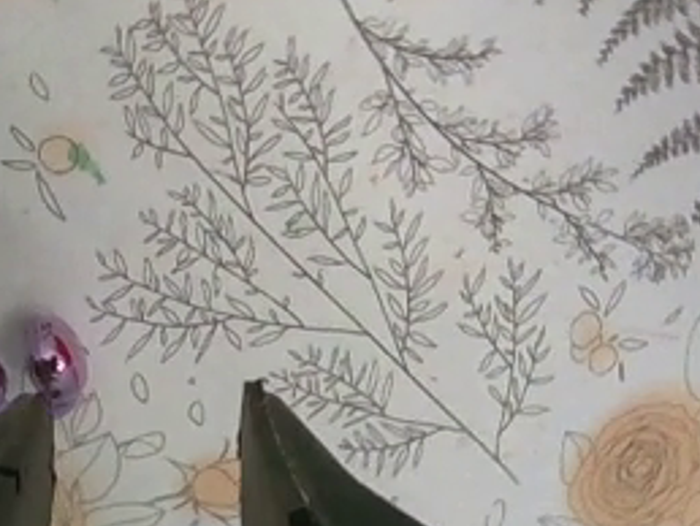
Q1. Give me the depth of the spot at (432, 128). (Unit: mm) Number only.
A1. 249

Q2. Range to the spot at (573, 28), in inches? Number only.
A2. 10.1

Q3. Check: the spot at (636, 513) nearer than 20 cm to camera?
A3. no

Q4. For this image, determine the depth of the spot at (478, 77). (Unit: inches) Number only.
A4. 9.8

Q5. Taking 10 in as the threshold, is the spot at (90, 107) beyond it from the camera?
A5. no

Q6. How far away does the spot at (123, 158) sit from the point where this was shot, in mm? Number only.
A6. 222

